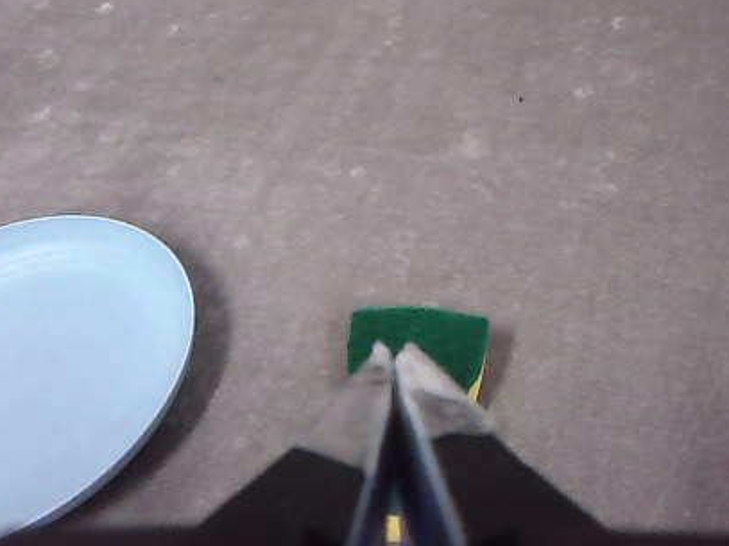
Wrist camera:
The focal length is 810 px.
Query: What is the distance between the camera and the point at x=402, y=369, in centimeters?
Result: 12.3 centimeters
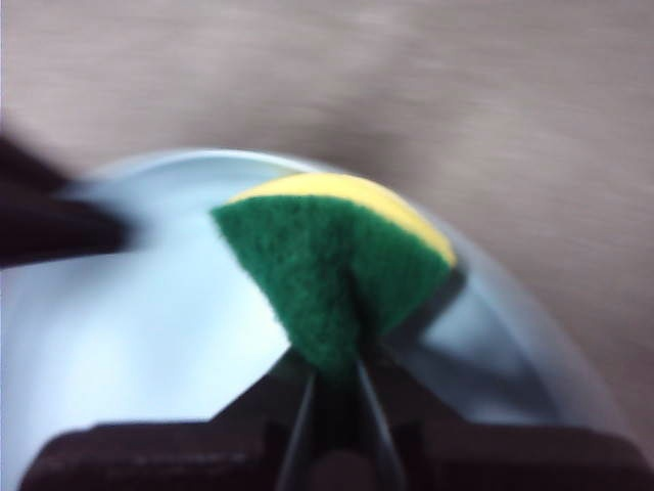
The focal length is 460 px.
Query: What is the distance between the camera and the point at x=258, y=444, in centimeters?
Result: 5.5 centimeters
